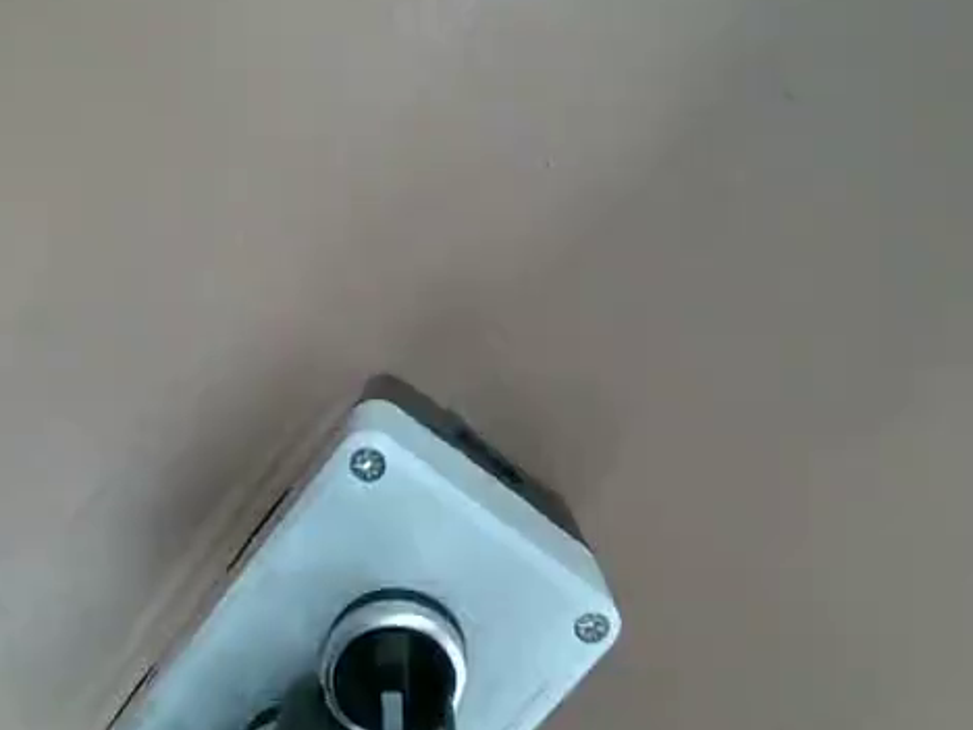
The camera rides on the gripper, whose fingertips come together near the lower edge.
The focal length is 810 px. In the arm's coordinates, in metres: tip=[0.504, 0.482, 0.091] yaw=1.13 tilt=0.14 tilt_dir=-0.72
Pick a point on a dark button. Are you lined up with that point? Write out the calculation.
Dark button: at (393, 639)
Going straight down, the gripper lands at: (372, 720)
Error right in the image ~ 0.004 m
Error up in the image ~ 0.015 m
Image right, in the arm's axes = (cos(yaw), sin(yaw)) = (cos(1.13), sin(1.13)) = (0.427, 0.904)
Image up, in the arm's axes = (-sin(yaw), cos(yaw)) = (-0.904, 0.427)
Move = error right * image right + error up * image up = 0.004 * (0.427, 0.904) + 0.015 * (-0.904, 0.427) = (-0.012, 0.010) m
New position = tip + move = (0.504, 0.482) + (-0.012, 0.010) = (0.492, 0.492) m
Distance to move = sqrt((-0.012)**2 + 0.010**2) = 0.016 m
Lined up (within 0.02 m)? 0.016 < 0.02, so yes
